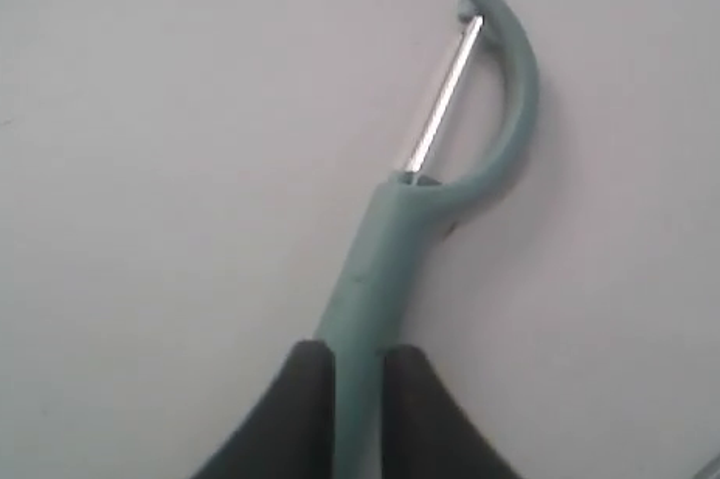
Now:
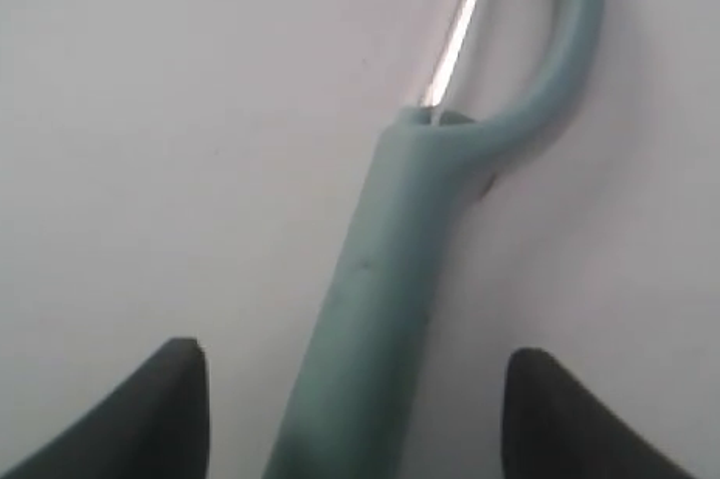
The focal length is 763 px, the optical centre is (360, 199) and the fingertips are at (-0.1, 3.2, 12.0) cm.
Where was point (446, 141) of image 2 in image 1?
[422, 196]
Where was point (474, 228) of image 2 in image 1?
[438, 261]
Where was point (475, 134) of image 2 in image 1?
[443, 191]
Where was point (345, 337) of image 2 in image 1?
[343, 327]
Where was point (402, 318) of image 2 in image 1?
[385, 318]
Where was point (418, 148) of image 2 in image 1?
[401, 199]
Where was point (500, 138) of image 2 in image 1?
[462, 194]
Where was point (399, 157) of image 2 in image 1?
[388, 204]
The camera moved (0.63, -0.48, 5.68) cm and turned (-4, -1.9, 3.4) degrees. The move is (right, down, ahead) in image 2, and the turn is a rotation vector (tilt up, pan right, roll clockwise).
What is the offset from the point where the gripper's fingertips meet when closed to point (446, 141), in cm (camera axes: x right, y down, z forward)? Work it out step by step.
Match in image 1: (422, 196)
Lens distortion: small
With the camera's turn undone = (422, 196) rotated by (4, 1.9, -3.4) degrees = (446, 138)
Shift in y = 138 - 141 = -3 px, too small to triangulate
Estimated depth ≈ 14.0 cm
Right of the camera = (x - centre x) × depth / focal length = (446 - 360) × 14.0 / 763 = 1.6 cm
Down from the camera = (y - centre y) × depth / focal length = (141 - 199) × 14.0 / 763 = -1.1 cm
From the fingertips = (right, down, depth) - fingertips = (1.6, -1.1, 14.0) - (-0.1, 3.2, 12.0) = (1.7, -4.3, 2.0) cm
Would closing now pinch that exact spot? no
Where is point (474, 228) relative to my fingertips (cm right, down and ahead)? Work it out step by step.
Match in image 1: (438, 261)
Lens distortion: small
With the camera's turn undone = (438, 261) rotated by (4, 1.9, -3.4) degrees = (465, 202)
Shift in y = 202 - 228 = -26 px
Pixels from centre = 202 - 199 = 3 px
Depth = (focal length × move down - pixels from centre × move ahead) / shift = (763 × (-0.48) - 3 × 5.68) / (-26) = (-366.24 - 17.04) / (-26) = -383.28 / (-26) = 14.7 cm
Right of the camera = (x - centre x) × depth / focal length = (474 - 360) × 14.7 / 763 = 2.2 cm
Down from the camera = (y - centre y) × depth / focal length = (228 - 199) × 14.7 / 763 = 0.6 cm
From the fingertips = (right, down, depth) - fingertips = (2.2, 0.6, 14.7) - (-0.1, 3.2, 12.0) = (2.3, -2.6, 2.7) cm
Would closing now pinch that exact spot? no
